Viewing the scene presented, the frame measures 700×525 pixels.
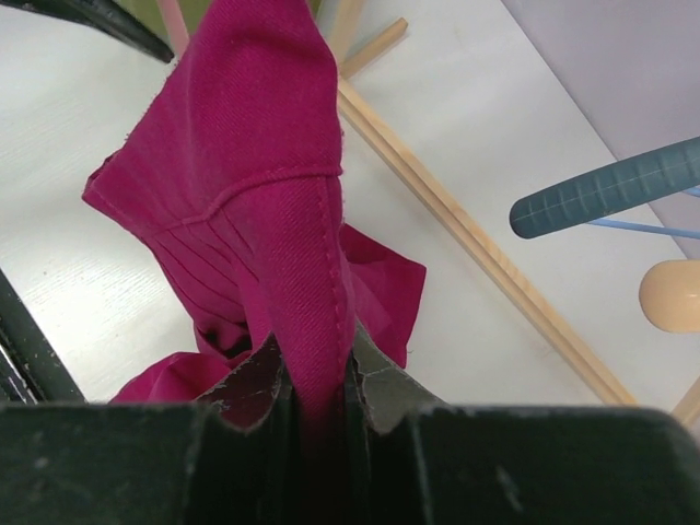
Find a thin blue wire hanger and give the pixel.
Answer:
(685,232)

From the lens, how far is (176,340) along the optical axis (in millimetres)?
497

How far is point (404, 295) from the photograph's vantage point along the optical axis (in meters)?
0.548

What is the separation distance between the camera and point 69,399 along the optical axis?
1.539 feet

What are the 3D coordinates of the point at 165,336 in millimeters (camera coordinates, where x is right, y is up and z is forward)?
(-198, -79, 495)

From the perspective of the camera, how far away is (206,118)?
0.304 feet

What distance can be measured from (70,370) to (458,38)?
2.015 feet

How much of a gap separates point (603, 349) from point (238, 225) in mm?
614

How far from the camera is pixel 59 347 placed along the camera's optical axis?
472 mm

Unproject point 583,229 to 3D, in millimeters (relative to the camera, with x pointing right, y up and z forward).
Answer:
(300, 43, 622)

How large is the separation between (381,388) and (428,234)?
50.2cm

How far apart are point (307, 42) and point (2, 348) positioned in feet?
1.713

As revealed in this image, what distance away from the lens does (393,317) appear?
0.540 m

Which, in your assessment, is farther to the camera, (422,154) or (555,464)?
(422,154)

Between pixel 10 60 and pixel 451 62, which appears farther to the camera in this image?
pixel 451 62

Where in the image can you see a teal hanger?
[652,170]

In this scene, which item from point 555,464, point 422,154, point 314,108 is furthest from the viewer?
point 422,154

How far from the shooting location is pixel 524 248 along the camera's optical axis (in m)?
0.599

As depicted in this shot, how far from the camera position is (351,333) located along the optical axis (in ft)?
0.312
